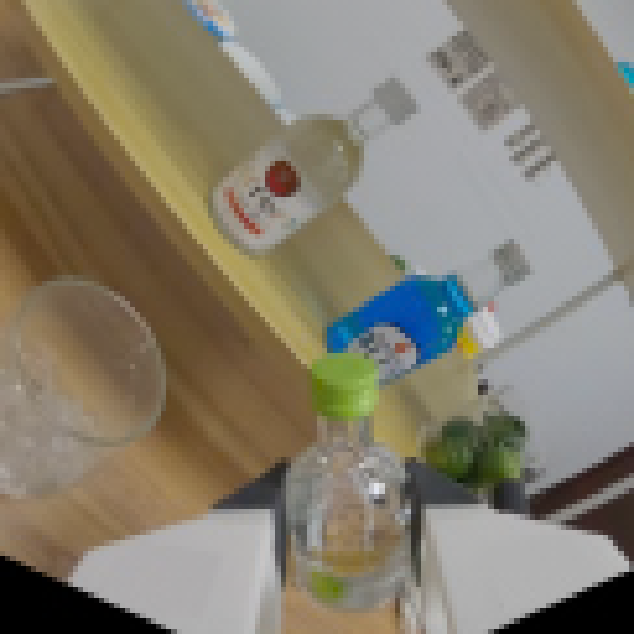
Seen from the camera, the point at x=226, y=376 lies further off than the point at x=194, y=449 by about 6.7 cm.
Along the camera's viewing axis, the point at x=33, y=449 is 13.2 cm out.
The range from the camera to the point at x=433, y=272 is 210.1 cm.
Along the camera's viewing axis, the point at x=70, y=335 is 17.6 cm out.
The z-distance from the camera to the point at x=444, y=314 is 19.2 cm.
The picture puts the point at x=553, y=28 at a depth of 11.9 cm.
